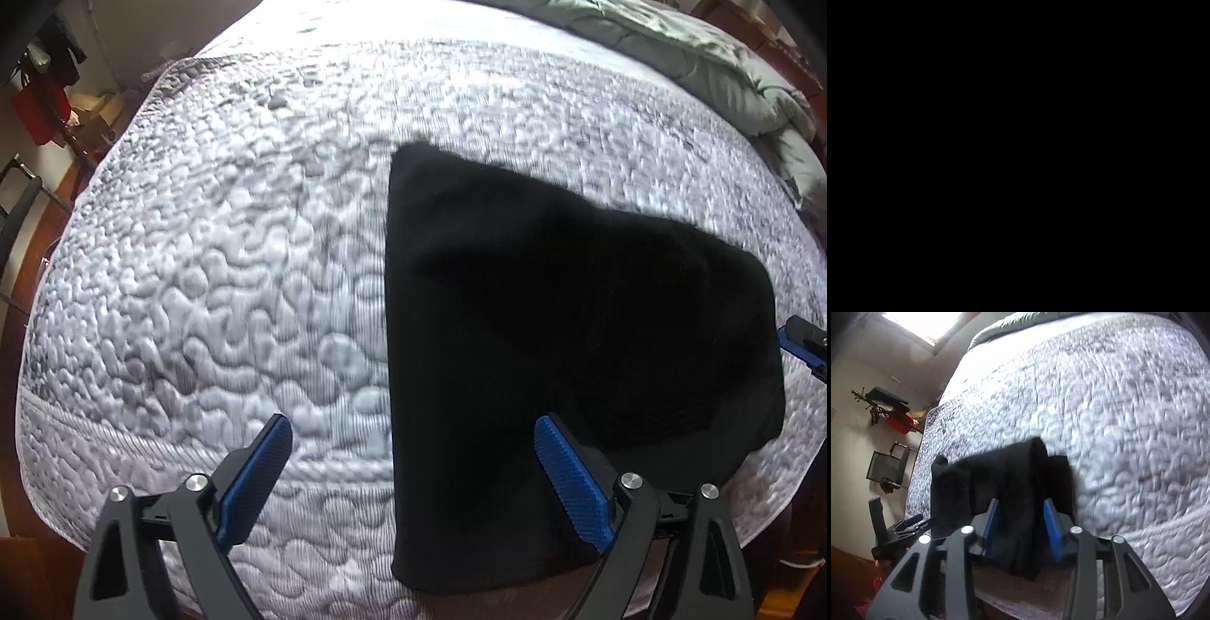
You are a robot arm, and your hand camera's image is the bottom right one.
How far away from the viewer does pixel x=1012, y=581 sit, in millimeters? about 179 millimeters
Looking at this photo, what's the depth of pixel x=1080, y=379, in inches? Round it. about 9 inches
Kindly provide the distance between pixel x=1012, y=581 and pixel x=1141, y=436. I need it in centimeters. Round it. about 28 centimeters
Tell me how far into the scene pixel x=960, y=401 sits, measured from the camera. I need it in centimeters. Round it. about 57 centimeters
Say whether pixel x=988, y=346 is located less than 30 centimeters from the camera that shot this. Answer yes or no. no
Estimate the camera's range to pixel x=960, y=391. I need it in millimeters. about 670 millimeters
